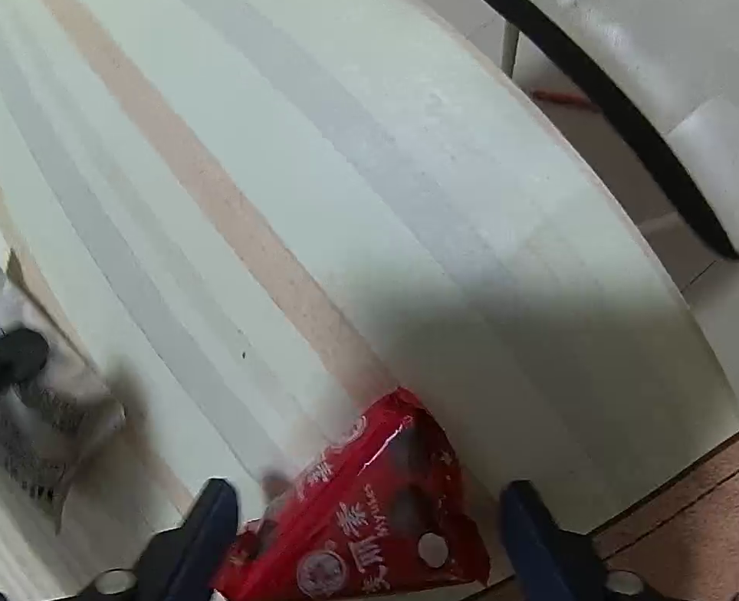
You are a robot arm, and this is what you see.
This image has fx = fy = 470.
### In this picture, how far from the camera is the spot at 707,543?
I'd estimate 10 cm.

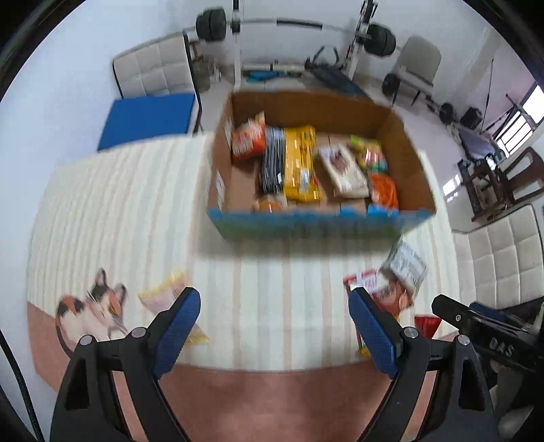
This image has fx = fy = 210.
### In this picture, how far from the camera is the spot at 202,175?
I'd estimate 38 cm.

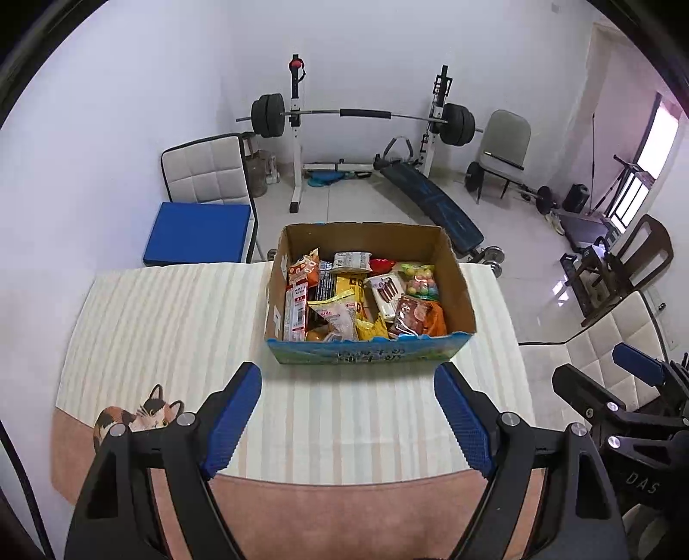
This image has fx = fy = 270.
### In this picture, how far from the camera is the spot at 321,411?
I'd estimate 41 cm.

